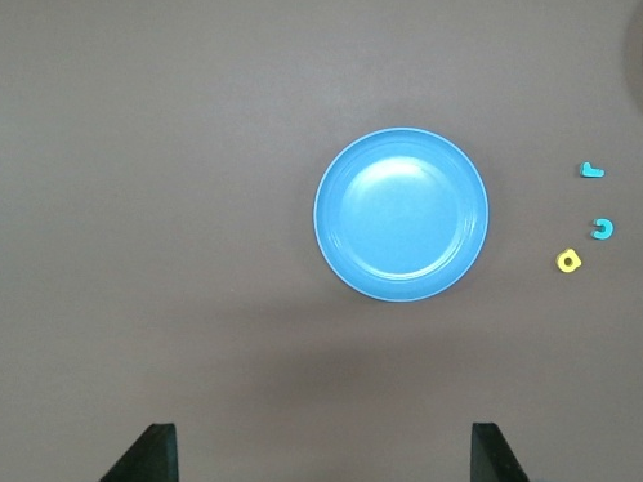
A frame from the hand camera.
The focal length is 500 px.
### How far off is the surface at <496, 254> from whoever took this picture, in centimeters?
Roughly 58.4 cm from the viewpoint.

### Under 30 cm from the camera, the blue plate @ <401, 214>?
no

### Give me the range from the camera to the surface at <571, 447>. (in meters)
0.604 m, roughly.

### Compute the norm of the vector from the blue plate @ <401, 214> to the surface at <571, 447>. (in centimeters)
Straight line: 36.8 cm.

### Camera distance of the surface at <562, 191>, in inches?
About 22.5 in from the camera.

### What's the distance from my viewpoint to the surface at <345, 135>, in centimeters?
The surface at <345, 135> sits about 57.8 cm away.

